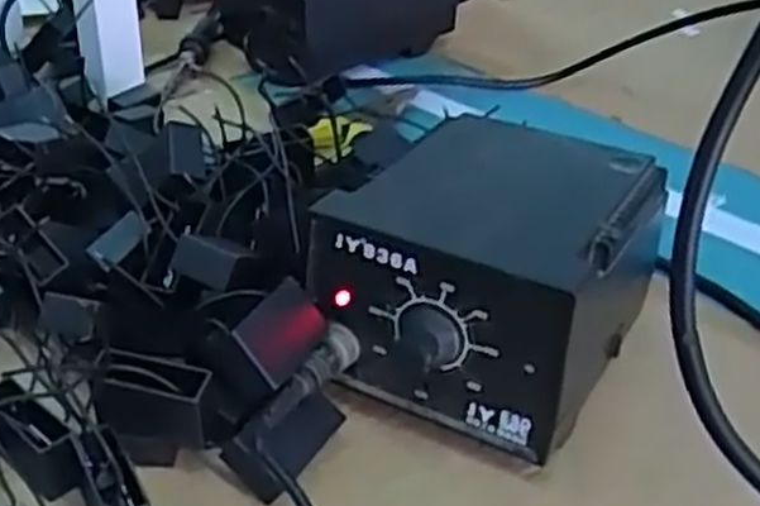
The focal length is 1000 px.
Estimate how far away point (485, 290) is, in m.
0.39
